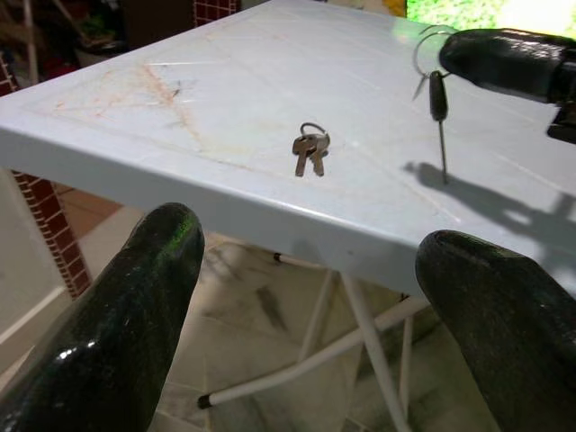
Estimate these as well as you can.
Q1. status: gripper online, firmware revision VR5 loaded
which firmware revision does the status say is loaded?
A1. VR5

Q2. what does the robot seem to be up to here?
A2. handling or picking up small items on a table

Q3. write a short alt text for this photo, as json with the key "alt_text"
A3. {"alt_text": "black gripper fingers in front of a pale folding table with a small bunch of keys on it"}

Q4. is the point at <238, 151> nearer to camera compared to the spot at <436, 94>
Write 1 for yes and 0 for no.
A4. 0

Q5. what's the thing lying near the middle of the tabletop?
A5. a couple of keys on a ring

